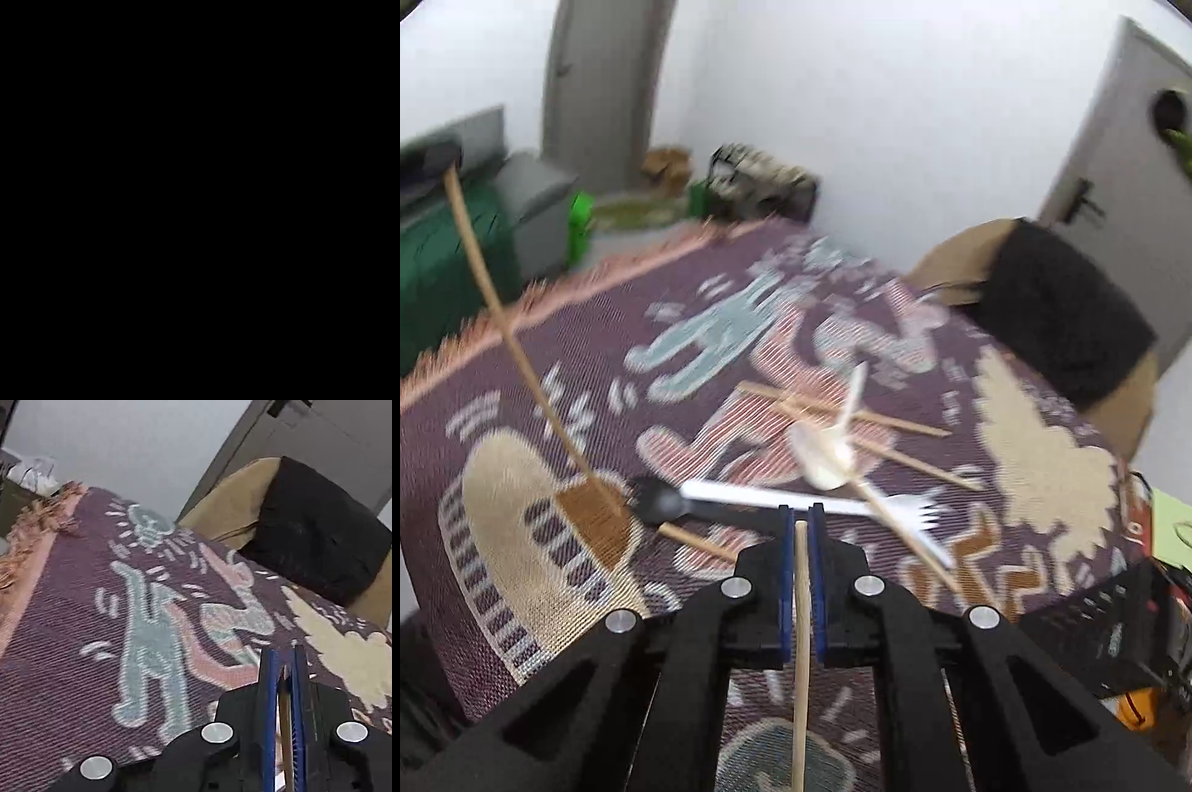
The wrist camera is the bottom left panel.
lens-to-blanket at (59, 648) distance = 33 cm
pixel (25, 548) depth (from camera) = 40 cm
the grey door at (343, 407) depth estimate = 157 cm
farther from viewpoint pixel (219, 575) vs pixel (104, 701) = pixel (219, 575)
nearer of pixel (300, 469) and pixel (388, 726) = pixel (388, 726)
